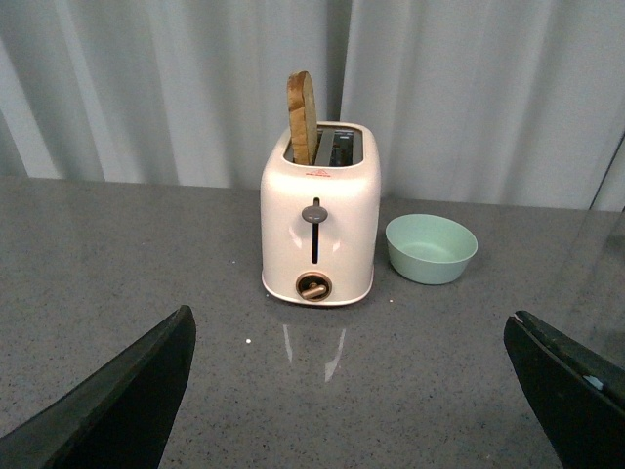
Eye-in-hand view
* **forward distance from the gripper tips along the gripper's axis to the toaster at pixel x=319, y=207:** 10 in
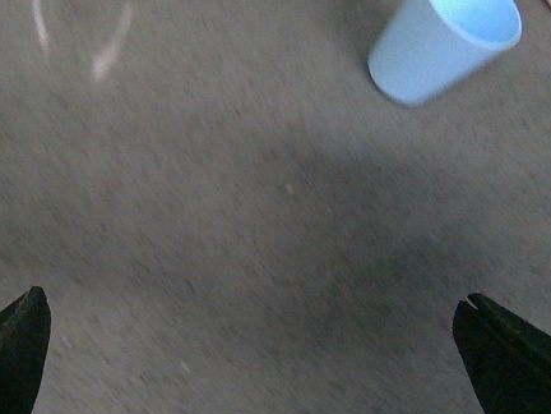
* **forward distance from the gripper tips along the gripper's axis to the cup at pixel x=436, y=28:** 10 in
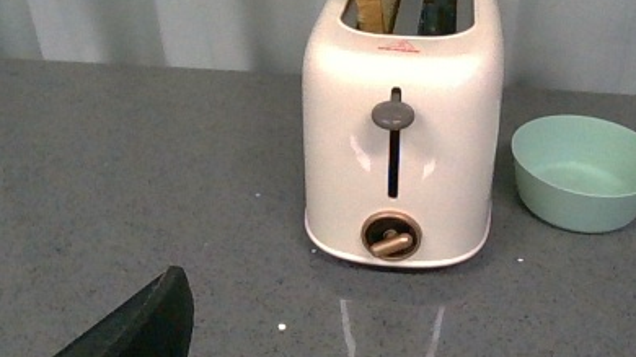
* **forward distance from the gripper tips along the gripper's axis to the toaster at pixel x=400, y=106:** 10 in
